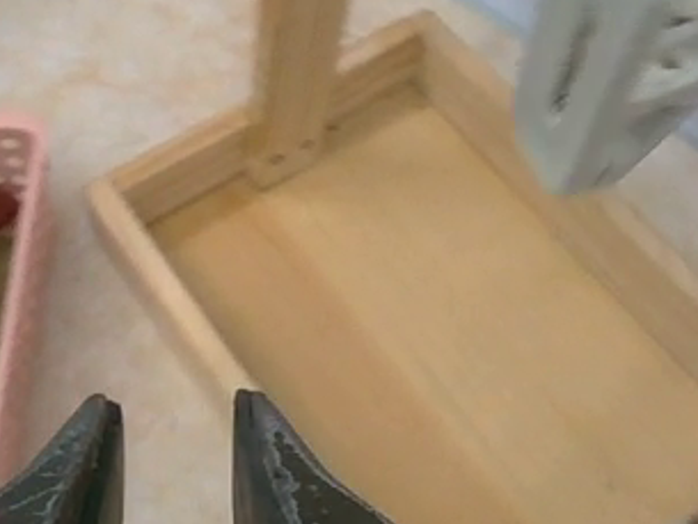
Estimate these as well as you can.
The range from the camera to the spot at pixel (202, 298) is 55cm.
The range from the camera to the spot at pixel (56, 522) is 9cm.
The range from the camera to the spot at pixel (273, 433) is 12cm.
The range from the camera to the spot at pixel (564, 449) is 53cm.
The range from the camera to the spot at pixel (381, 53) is 59cm.
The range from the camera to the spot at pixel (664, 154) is 64cm.
